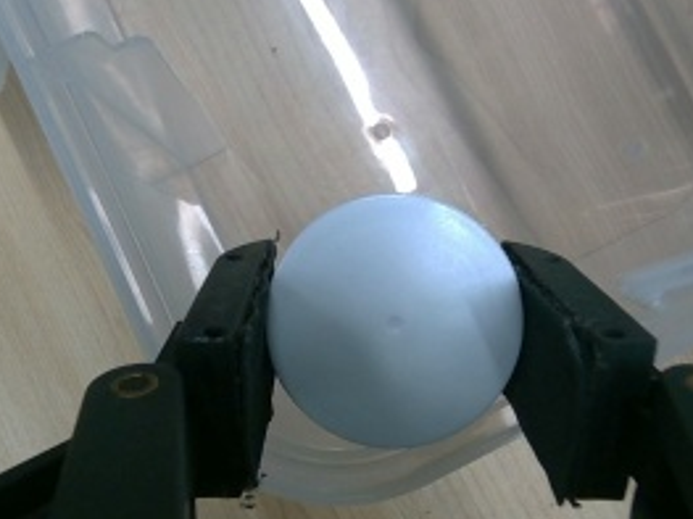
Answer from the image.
What's the camera depth reading for the spot at pixel (349, 412) in cm?
=> roughly 8.6 cm
From the camera, how far is the spot at pixel (204, 467) in cm?
=> roughly 7.5 cm
Is the spot at pixel (317, 196) at less than 34 cm from the camera? Answer yes or no.
=> yes
what is distance of the spot at pixel (314, 507) to the camera
(in cm)
=> roughly 20.1 cm
camera to the spot at pixel (686, 222) longer than camera to the spot at pixel (346, 412)? Answer yes or no.
=> yes
Depth to the spot at pixel (586, 314), please. (in cm)
=> roughly 7.6 cm
